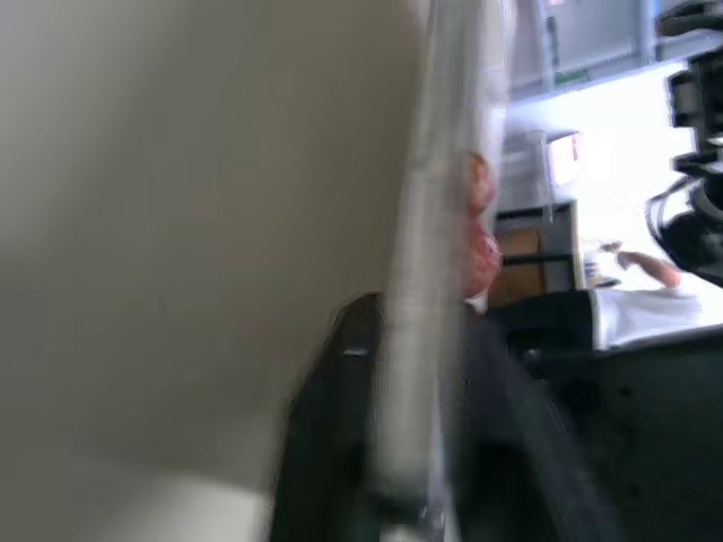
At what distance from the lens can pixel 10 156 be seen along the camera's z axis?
0.065m

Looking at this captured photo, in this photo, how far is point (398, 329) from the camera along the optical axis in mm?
65

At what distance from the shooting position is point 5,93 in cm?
6.5

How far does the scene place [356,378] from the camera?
6.6 centimetres

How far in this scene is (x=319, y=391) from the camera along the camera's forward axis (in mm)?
67

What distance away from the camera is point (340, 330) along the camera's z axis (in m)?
0.078

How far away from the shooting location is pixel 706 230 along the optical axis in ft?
1.179
